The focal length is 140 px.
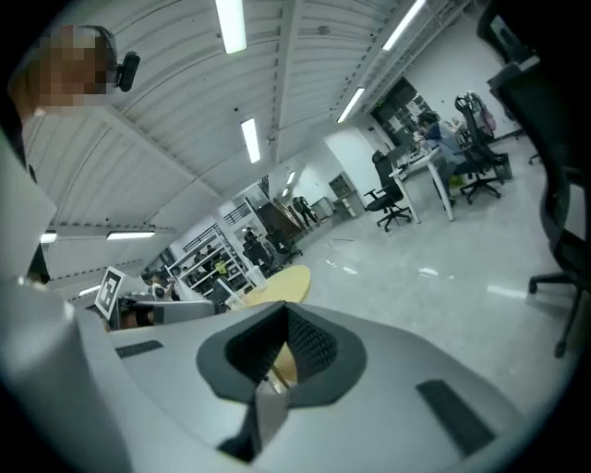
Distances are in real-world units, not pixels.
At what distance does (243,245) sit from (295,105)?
3.143 meters

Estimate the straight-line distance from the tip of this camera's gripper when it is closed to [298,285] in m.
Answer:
0.474

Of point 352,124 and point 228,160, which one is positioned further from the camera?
point 352,124

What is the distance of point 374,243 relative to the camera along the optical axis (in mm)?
1821

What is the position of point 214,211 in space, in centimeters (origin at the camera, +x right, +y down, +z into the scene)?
(-211.8, -71.3, 372.1)

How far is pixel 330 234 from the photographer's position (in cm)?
378.7

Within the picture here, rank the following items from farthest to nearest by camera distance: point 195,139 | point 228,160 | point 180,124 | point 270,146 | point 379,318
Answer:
point 270,146
point 228,160
point 195,139
point 180,124
point 379,318

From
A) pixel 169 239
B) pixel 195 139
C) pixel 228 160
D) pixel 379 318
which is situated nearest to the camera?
pixel 379 318

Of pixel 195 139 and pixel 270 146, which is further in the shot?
pixel 270 146

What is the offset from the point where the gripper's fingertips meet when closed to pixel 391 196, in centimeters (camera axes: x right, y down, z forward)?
(144.4, -60.2, 153.1)

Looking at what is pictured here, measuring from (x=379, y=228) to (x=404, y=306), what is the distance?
164.2 cm

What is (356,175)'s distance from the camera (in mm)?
3277

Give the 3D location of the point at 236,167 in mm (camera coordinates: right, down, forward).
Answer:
(-1232, -1636, 3045)

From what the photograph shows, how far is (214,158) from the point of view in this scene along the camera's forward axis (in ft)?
7.486

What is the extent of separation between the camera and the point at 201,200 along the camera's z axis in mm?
3303

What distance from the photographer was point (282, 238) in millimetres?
3531

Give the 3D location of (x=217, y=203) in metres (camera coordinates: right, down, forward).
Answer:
(-2.034, -0.924, 3.711)

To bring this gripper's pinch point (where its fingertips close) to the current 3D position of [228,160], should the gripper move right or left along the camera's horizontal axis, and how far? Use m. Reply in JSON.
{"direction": "left", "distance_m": 1.256}

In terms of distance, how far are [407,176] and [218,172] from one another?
5191 mm

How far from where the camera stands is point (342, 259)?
6.819 ft

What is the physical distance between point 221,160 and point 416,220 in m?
3.451

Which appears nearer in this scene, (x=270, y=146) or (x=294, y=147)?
(x=270, y=146)

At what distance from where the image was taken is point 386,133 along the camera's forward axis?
326.1cm

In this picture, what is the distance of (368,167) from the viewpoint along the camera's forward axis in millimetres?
3282

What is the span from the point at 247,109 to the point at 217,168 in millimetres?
1381

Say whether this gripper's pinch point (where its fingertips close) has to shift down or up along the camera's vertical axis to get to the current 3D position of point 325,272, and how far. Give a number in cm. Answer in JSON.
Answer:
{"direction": "down", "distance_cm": 50.9}

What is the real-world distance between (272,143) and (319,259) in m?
2.824
